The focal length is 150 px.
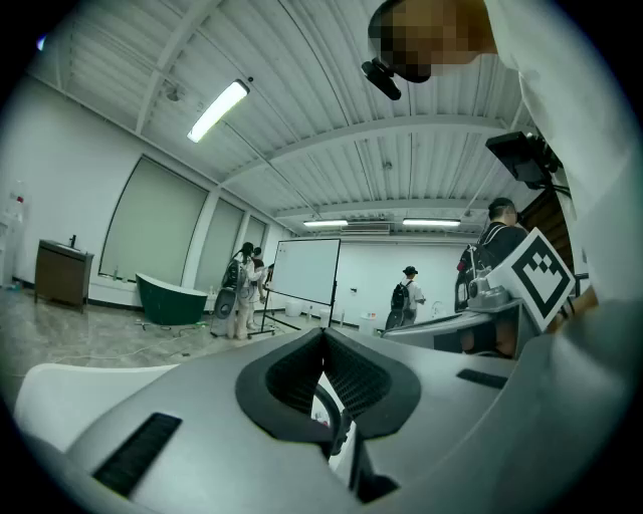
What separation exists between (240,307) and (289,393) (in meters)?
3.468

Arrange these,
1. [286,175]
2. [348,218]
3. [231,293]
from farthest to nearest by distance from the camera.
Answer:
[348,218]
[286,175]
[231,293]

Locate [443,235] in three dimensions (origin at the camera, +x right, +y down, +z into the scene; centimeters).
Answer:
(451.9, -82.4, 479.9)

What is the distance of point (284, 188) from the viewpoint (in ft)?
13.927

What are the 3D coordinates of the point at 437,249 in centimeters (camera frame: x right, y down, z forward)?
(419.4, -28.7, 479.9)

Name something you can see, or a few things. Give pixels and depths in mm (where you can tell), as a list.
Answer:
- whiteboard (304, 270): 3161 mm
- green tub (171, 301)

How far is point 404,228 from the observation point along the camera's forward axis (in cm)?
532.6

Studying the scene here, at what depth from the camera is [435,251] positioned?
4.810m

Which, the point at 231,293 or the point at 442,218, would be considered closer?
the point at 231,293

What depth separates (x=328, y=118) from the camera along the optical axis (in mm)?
2308

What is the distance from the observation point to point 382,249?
212.44 inches

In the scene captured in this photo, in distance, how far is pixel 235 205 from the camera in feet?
14.878

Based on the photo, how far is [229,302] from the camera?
2704mm

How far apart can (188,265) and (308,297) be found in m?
3.438

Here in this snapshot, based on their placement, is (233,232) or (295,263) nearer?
(295,263)

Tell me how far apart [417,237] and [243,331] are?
6060mm

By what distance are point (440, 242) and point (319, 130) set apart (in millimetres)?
5286

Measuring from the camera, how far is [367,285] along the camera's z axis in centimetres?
528.1
